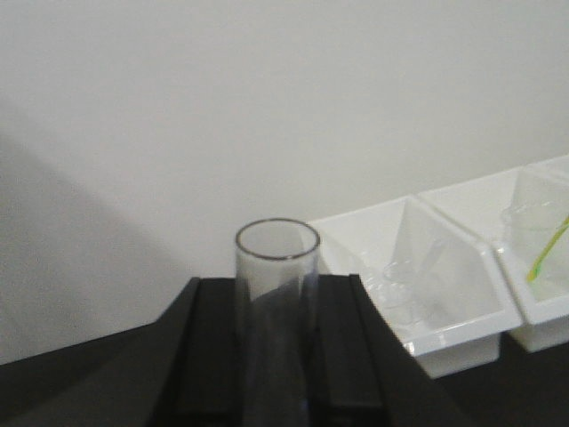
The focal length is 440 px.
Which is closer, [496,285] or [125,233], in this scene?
[496,285]

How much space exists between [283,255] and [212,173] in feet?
1.742

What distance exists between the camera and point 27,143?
0.580m

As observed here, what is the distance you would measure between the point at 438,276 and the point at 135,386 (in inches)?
19.09

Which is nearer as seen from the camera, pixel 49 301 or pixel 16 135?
pixel 16 135

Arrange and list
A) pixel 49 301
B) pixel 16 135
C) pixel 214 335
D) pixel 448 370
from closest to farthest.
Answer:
pixel 214 335 → pixel 448 370 → pixel 16 135 → pixel 49 301

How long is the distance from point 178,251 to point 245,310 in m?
0.570

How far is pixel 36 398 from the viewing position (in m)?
0.559

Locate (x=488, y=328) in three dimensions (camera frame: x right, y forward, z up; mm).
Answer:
(194, 402, -123)

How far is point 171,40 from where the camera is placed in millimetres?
569

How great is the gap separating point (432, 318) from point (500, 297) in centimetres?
9.6

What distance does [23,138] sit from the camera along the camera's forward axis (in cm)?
57.8

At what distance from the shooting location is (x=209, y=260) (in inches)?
25.82

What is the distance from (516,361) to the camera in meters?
0.436

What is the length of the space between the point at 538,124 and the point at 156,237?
0.592 m

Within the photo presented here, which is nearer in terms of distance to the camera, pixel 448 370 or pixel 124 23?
pixel 448 370

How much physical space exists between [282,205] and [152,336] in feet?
1.841

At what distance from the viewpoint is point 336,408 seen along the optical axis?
7.2 centimetres

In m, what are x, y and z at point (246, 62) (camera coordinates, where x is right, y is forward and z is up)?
(-0.038, 0.587, 0.176)

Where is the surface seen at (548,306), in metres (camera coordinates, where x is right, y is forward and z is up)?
(0.251, 0.405, -0.103)

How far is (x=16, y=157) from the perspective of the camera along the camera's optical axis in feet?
1.911

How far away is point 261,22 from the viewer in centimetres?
57.6

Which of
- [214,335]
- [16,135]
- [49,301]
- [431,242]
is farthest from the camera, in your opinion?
[49,301]
